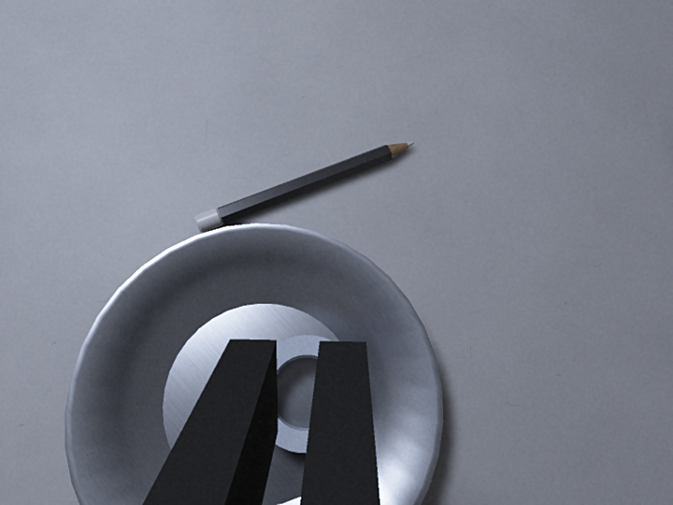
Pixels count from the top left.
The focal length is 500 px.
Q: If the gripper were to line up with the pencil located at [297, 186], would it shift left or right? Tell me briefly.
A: Confirmed: left.
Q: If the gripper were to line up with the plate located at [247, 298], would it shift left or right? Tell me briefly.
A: Confirmed: left.
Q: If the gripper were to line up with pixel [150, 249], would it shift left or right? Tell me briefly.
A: Confirmed: left.
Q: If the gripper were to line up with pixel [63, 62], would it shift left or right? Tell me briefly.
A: Confirmed: left.
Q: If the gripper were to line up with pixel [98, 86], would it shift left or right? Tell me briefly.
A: Confirmed: left.
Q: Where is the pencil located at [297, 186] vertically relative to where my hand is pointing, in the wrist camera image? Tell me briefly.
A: 2.7 centimetres up.
